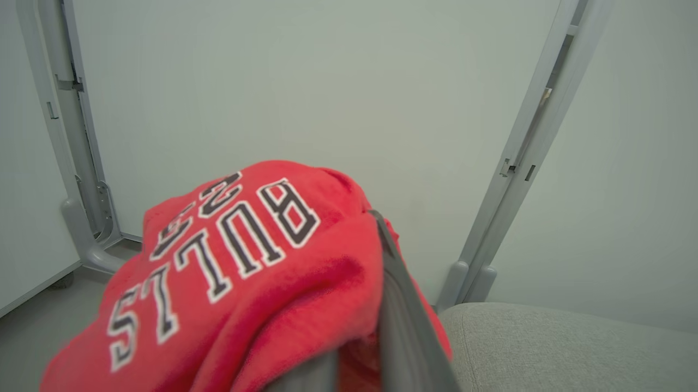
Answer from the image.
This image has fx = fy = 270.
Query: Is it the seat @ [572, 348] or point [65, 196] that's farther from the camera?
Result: Point [65, 196]
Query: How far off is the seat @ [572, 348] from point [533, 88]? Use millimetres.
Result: 452 millimetres
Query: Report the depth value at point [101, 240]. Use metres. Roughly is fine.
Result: 0.76 metres
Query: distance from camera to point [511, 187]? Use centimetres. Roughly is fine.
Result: 58 centimetres
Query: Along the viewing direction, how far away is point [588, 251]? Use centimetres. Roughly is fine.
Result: 61 centimetres
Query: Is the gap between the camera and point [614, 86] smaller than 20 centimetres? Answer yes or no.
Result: No
